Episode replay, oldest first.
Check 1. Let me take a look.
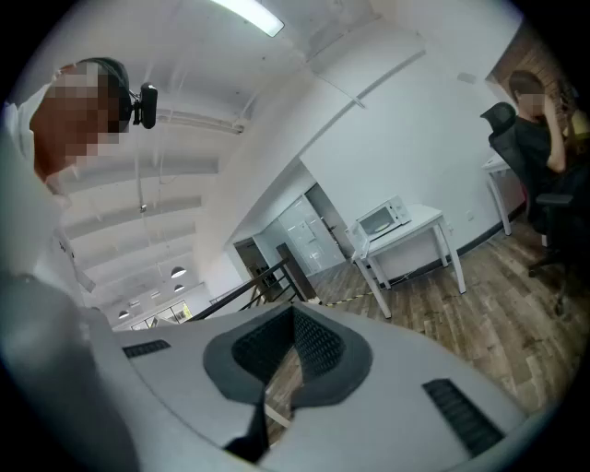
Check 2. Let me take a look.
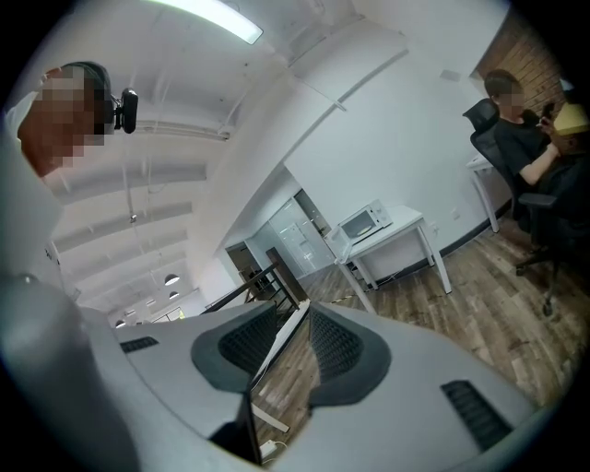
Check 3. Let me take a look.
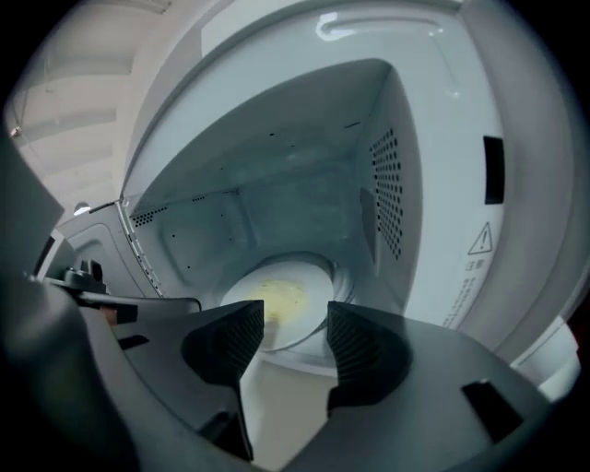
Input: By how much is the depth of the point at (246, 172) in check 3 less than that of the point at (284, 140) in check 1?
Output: 1.53 metres
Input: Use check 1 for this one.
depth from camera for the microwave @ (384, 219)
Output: 1.14 metres
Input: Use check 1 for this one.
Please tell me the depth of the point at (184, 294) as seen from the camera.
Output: 5.09 metres
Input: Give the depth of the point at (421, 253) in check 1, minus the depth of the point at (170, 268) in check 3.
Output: 1.08 metres
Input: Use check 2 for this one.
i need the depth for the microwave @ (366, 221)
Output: 1.19 metres
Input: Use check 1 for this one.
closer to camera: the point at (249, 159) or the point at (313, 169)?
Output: the point at (313, 169)
